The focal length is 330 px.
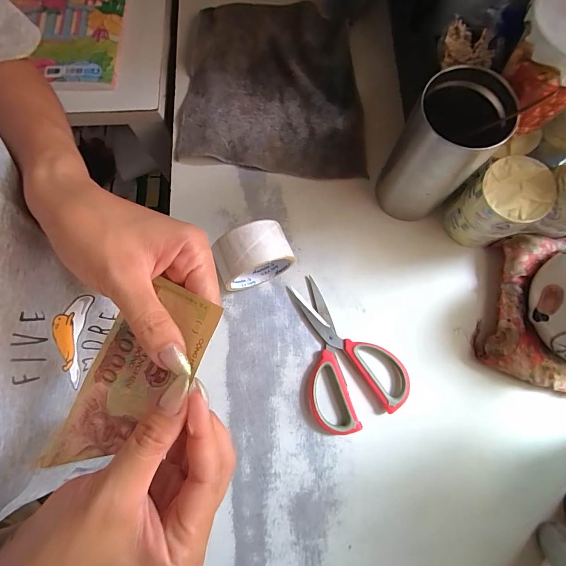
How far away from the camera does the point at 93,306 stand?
24.4cm

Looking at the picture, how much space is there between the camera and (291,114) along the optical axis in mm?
470

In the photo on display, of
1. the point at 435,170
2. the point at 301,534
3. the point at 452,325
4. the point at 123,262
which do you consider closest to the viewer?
the point at 123,262

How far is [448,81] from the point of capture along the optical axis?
31.3 cm

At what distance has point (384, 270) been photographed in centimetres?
43.2

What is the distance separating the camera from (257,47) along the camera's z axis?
1.581ft

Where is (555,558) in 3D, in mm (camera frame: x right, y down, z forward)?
(264, 267, 321)

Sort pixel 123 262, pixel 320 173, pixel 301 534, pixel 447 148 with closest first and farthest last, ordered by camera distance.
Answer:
pixel 123 262
pixel 447 148
pixel 301 534
pixel 320 173

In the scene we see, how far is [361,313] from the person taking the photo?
416 mm

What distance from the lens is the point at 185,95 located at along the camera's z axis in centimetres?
48.3

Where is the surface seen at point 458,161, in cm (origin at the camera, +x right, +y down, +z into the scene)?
(16.1, -11.2, 30.4)

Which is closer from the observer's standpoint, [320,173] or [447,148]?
[447,148]

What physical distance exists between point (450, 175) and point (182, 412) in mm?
317

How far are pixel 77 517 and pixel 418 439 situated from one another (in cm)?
35.8

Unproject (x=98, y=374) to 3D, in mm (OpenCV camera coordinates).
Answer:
(-103, 51, 184)

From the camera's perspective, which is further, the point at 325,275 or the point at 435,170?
the point at 325,275

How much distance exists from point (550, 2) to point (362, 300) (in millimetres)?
304

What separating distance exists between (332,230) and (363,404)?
0.727 ft

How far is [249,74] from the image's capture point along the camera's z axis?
47.7 cm

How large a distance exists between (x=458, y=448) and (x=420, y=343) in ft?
0.407

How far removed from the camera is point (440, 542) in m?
0.365

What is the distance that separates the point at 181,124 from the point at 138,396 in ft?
1.349

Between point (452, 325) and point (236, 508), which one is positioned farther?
point (452, 325)
